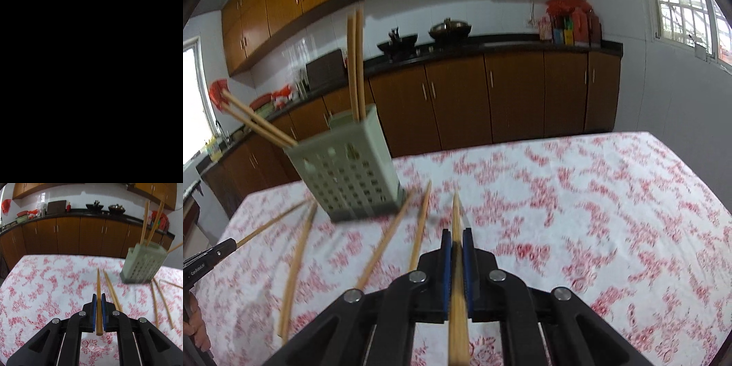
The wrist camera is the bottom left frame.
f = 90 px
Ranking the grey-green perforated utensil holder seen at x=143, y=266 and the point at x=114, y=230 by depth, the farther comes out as the point at x=114, y=230.
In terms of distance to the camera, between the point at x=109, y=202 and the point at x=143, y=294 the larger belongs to the point at x=109, y=202.
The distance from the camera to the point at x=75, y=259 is 35.7 centimetres.
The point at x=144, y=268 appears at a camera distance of 23.5 centimetres.
